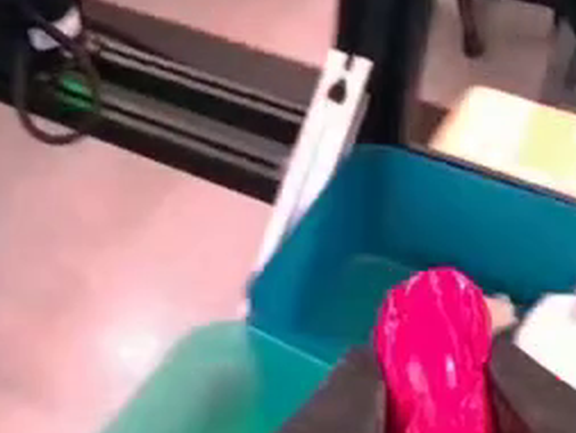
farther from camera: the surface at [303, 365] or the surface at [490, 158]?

Farther: the surface at [490, 158]

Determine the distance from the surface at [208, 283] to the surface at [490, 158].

It's about 0.979 metres.

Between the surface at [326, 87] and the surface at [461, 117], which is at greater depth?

The surface at [461, 117] is further away.

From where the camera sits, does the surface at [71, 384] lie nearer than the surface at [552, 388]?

no

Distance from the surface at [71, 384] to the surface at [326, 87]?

0.989 metres or so.

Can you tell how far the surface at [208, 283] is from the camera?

1.379 metres.

